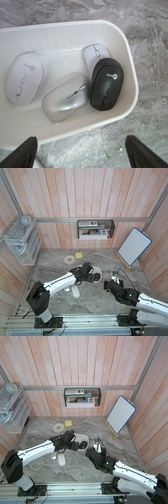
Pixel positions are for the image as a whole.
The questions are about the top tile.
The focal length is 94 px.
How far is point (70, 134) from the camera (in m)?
0.16
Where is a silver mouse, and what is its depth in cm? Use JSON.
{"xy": [64, 97], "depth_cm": 19.8}
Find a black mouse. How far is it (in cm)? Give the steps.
Position in the image: (107, 85)
Opposite edges: (91, 81), (121, 88)
Span in the image = √((121 − 91)² + (88 − 81)²) = 31 px
True span ≈ 5.7 cm
Distance = focal length × true span ÷ span in the image = 94 × 5.7 ÷ 31 = 17.3 cm
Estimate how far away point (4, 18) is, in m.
0.20
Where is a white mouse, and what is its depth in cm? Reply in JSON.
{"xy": [25, 78], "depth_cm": 17.2}
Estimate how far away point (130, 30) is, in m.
0.25
